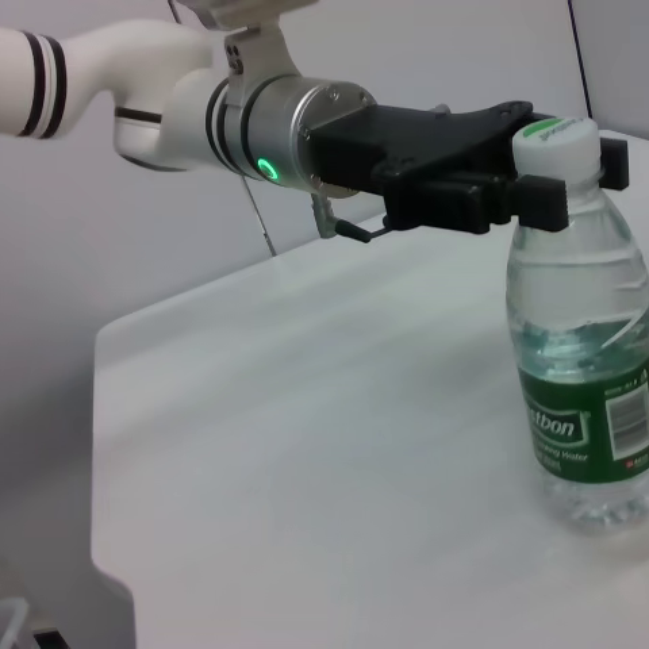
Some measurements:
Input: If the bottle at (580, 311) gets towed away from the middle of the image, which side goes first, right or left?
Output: Right.
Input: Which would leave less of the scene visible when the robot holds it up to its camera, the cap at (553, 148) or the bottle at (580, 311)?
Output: The bottle.
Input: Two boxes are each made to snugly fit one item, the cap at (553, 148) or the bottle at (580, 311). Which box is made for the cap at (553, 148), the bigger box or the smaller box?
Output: The smaller box.
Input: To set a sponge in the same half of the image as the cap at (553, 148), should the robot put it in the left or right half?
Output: Right.
